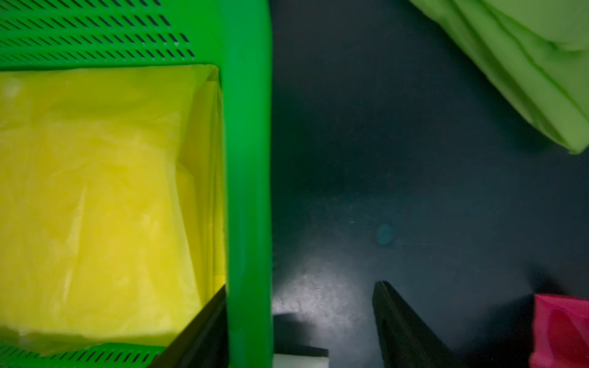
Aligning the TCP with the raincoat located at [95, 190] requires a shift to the left.
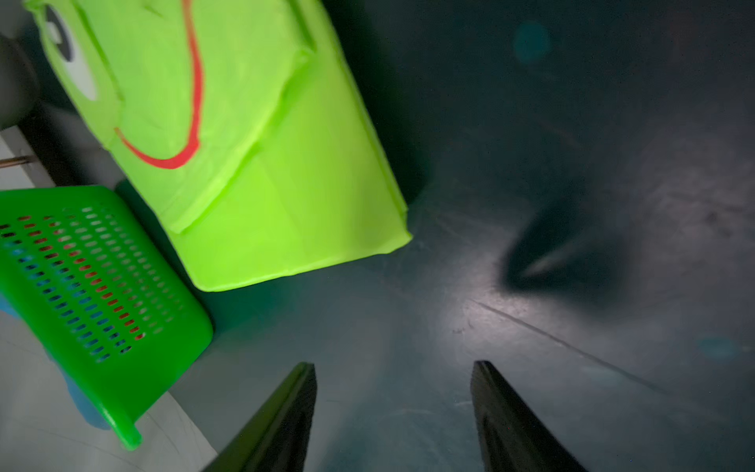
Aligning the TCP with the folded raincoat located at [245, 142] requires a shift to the left.
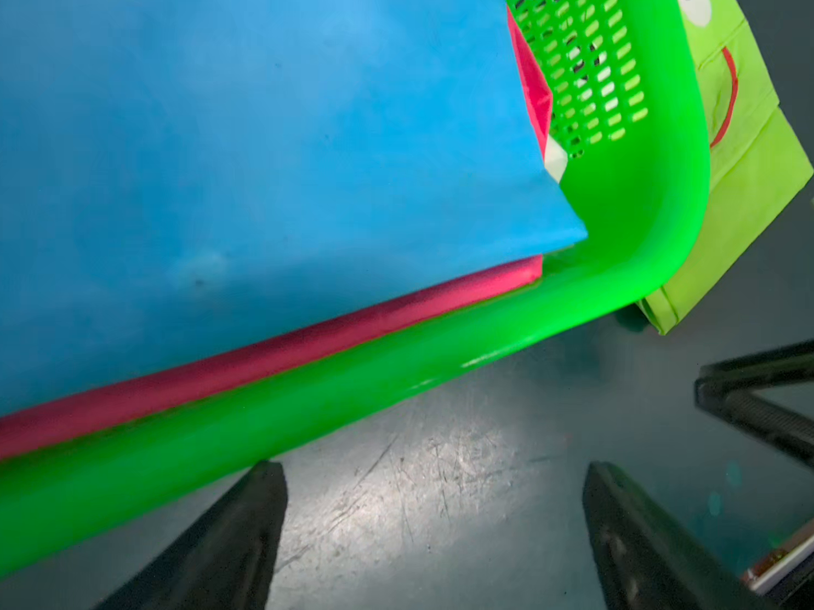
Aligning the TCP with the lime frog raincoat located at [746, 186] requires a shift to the right.
